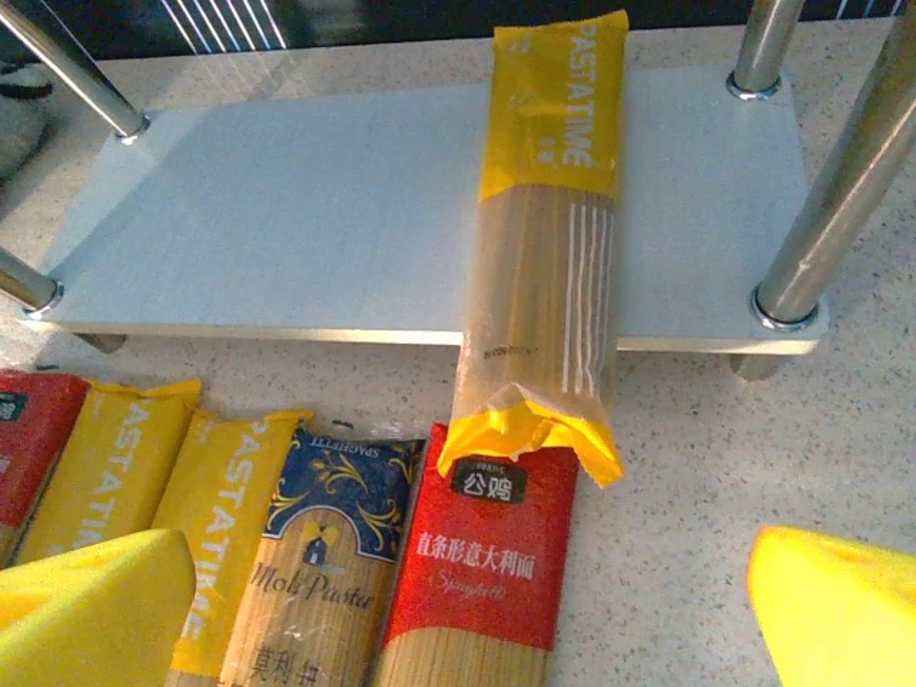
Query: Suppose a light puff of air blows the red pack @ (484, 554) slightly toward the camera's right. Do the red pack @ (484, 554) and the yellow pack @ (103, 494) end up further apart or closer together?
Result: further apart
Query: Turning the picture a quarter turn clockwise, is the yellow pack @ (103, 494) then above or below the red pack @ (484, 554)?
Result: above
